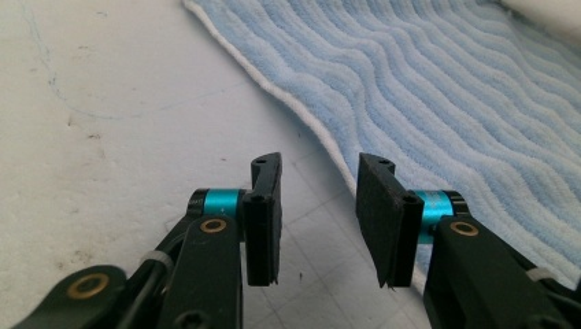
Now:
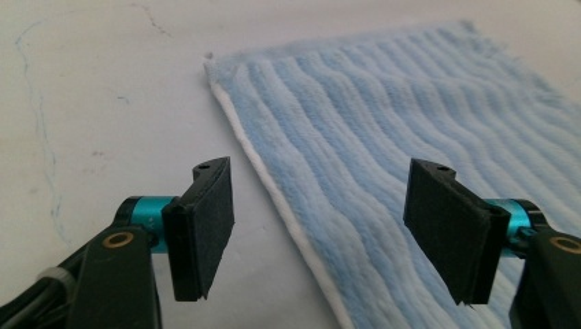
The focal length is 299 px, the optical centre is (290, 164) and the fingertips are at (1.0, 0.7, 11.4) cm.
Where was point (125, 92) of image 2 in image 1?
[103, 8]
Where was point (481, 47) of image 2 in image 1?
out of view
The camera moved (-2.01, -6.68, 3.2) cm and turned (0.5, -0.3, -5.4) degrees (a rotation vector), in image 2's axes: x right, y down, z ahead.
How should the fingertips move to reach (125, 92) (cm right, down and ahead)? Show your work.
Same point in image 1: (103, 8)
Lens distortion: small
Corrected for the turn = (103, 8) rotated by (-0.5, 0.3, 5.4) degrees = (121, -5)
Parallax in y = -5 - 92 = -97 px
Pixels from centre = -5 - 164 = -169 px
Depth = (focal length × move down - pixels from centre × move ahead) / parallax = (299 × (-6.68) - (-169) × 3.2) / (-97) = (-1997.32 - (-540.8)) / (-97) = -1456.52 / (-97) = 15.0 cm
Right of the camera = (x - centre x) × depth / focal length = (125 - 290) × 15.0 / 299 = -8.3 cm
Down from the camera = (y - centre y) × depth / focal length = (92 - 164) × 15.0 / 299 = -3.6 cm
Offset = (right, down, depth) - fingertips = (-8.3, -3.6, 15.0) - (1.0, 0.7, 11.4) = (-9.3, -4.3, 3.6) cm
Would closing now pinch that exact spot? no
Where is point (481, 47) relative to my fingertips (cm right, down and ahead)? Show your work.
Same point in image 1: out of view, so can't triangulate
Depth ≈ 26.9 cm
Right of the camera ≈ 17.4 cm
Down from the camera ≈ -10.7 cm
Offset = (right, down, depth) - fingertips = (17.4, -10.7, 26.9) - (1.0, 0.7, 11.4) = (16.4, -11.4, 15.5) cm
Would closing now pinch that exact spot? no
